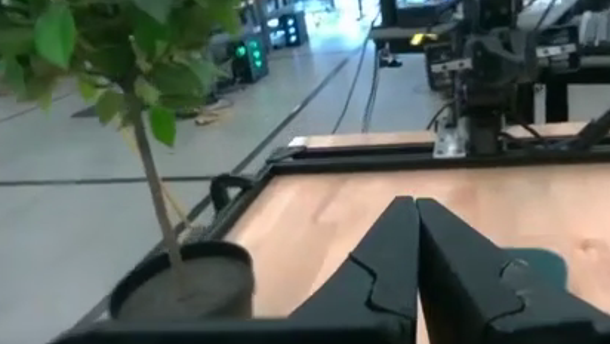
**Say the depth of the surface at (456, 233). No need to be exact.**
Roughly 8 cm.

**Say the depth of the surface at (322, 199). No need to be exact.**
Roughly 74 cm.

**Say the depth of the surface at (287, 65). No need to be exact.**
Roughly 525 cm.

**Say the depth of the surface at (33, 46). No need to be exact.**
Roughly 31 cm.

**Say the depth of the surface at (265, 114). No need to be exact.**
Roughly 391 cm.

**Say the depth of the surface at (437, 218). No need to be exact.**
Roughly 9 cm.

